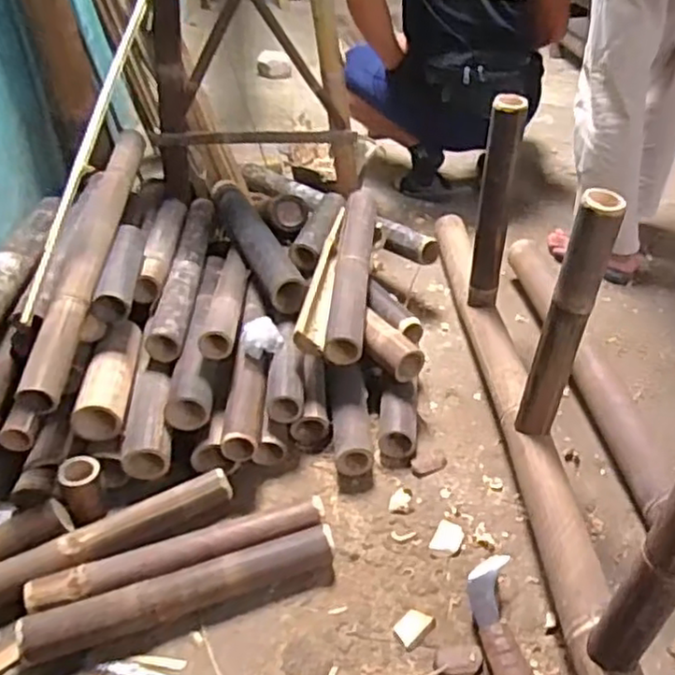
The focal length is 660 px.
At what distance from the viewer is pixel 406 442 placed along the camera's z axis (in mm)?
1142

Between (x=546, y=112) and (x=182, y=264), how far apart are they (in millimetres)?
1718

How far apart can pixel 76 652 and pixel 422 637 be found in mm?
439

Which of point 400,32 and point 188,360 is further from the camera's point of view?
point 400,32

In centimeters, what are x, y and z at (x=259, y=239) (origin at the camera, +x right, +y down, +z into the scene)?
(-13.7, -18.7, 135.4)

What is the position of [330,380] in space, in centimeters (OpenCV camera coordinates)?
(-0.2, 8.5, 126.8)

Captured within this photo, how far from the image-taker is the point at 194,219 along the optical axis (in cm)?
154.0

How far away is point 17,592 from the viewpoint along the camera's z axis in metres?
0.97

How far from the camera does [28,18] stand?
57.42 inches

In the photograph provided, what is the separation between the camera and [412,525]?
102.6 centimetres

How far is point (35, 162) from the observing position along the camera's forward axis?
1.49 metres

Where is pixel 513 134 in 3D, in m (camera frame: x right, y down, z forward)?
(0.314, -0.352, 1.136)

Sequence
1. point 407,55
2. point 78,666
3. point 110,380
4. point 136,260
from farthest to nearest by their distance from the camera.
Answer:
1. point 407,55
2. point 136,260
3. point 110,380
4. point 78,666

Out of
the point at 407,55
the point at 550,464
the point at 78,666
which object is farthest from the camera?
the point at 407,55

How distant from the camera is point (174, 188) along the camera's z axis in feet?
5.44

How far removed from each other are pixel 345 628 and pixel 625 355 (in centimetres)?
81.7

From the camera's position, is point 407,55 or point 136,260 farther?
point 407,55

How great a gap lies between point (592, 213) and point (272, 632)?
0.70 m

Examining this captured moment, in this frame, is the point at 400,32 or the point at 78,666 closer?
the point at 78,666

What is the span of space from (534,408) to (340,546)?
0.37 metres

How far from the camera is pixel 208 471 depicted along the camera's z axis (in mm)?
1093

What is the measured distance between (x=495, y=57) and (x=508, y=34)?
69 mm

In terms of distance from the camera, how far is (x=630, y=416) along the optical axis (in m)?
1.06
